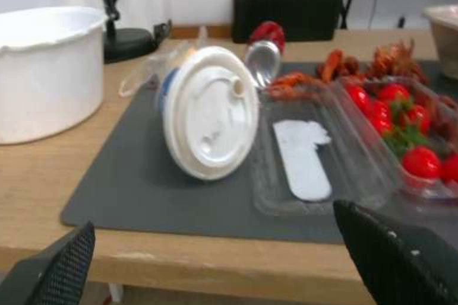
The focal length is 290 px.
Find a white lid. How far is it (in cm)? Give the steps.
Position in the image: (211, 105)
Endpoints: (163, 113), (258, 113)
Apparent span = 258 - 163 = 95 px
Actual span ≈ 8.8 cm
Depth = focal length * actual span / apparent span = 290 * 8.8 / 95 = 26.9 cm
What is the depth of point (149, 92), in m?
0.463
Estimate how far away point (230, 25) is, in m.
0.712
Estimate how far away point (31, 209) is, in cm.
27.3
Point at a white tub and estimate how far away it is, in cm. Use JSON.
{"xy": [19, 74], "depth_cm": 32.1}
